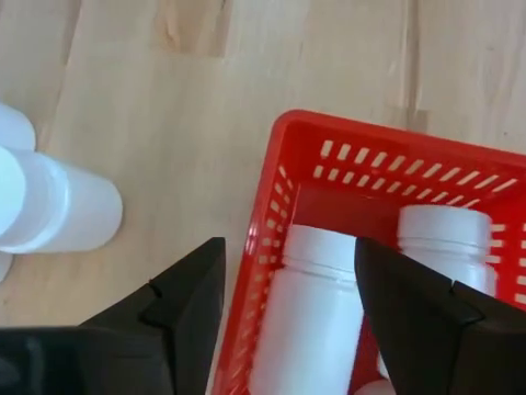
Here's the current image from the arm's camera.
(1) Report the distance the bottle near [310, 308] lies ahead of the fingertips along the gripper's heading.
Solution: 0.6 inches.
(2) How far must the arm move sideways so the gripper is aligned with the bottle near [310, 308]?
Solution: 0.3 inches to the right.
